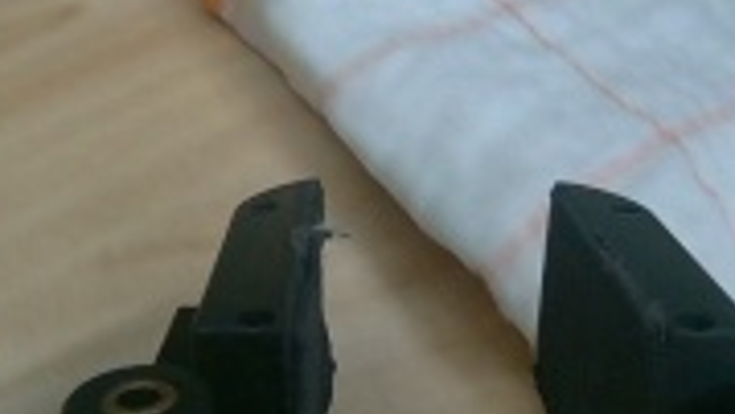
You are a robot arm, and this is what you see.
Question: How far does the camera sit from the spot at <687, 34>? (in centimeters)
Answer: Maybe 19.2 centimeters.

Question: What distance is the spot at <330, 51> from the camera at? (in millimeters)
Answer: The spot at <330, 51> sits about 162 millimeters away.

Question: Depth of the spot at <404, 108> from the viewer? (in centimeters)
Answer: Approximately 15.5 centimeters.

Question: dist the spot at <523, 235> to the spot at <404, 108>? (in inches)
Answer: About 1.3 inches apart.

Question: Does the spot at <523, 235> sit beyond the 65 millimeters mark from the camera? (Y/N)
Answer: Y

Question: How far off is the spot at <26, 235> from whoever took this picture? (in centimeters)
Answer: Maybe 15.4 centimeters.

